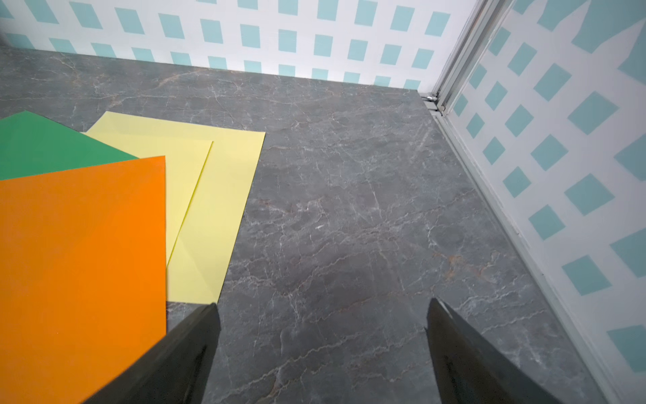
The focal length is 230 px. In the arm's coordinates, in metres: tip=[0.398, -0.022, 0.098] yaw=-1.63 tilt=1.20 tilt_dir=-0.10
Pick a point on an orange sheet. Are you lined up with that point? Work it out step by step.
Orange sheet: at (84, 219)
Where the gripper would land if it went straight down: (304, 358)
Offset right in the image: about -0.191 m
Offset up in the image: about 0.085 m
Image right, in the arm's axes = (cos(yaw), sin(yaw)) = (cos(-1.63), sin(-1.63)) = (-0.059, -0.998)
Image up, in the arm's axes = (-sin(yaw), cos(yaw)) = (0.998, -0.059)
Move = offset right * image right + offset up * image up = -0.191 * (-0.059, -0.998) + 0.085 * (0.998, -0.059) = (0.096, 0.186) m
Goal = tip + move = (0.398, -0.022) + (0.096, 0.186) = (0.494, 0.164) m
Distance to move = sqrt(0.096^2 + 0.186^2) = 0.209 m
Lined up (within 0.02 m)? 0.209 >= 0.02, so no
